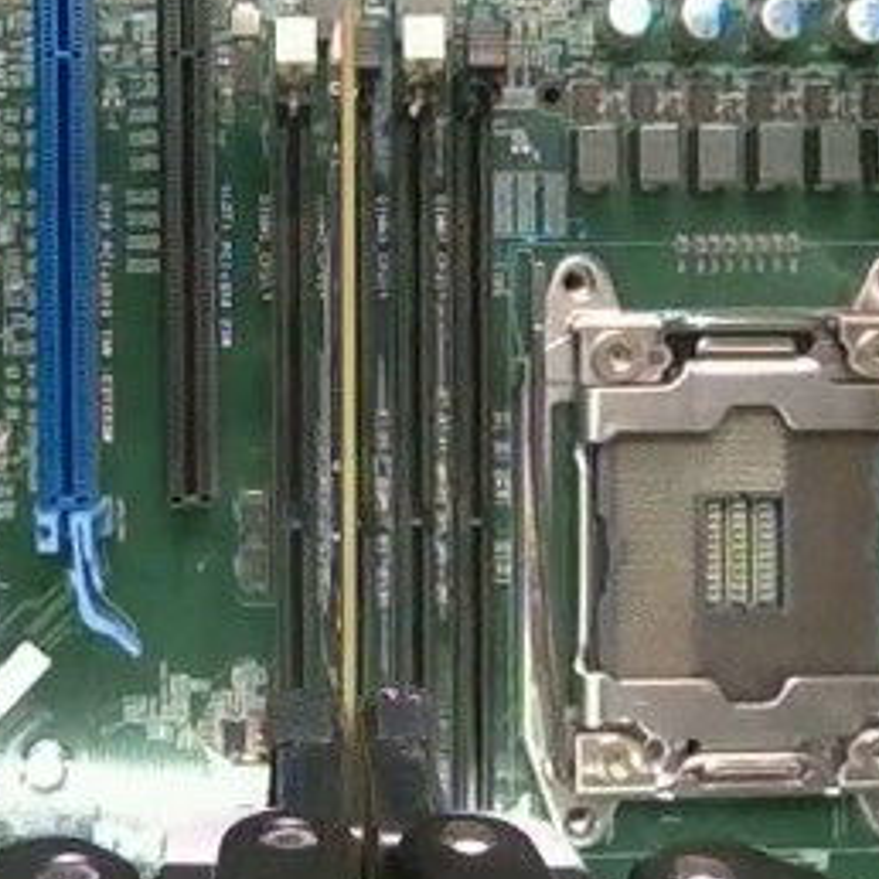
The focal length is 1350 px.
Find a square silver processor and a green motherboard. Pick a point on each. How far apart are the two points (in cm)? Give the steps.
Square silver processor: at (758, 529), depth ≈ 23.2 cm
Green motherboard: at (454, 195), depth ≈ 23.0 cm
Gap across the image ≈ 7.8 cm
Depth gap = 23.2 - 23.0 = 0.2 cm
Distance = sqrt(gap across the image^2 + depth gap^2) = sqrt(7.8^2 + 0.2^2) = 7.8 cm
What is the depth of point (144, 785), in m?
0.23
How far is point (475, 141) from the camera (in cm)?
22.9
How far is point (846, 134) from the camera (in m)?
0.23
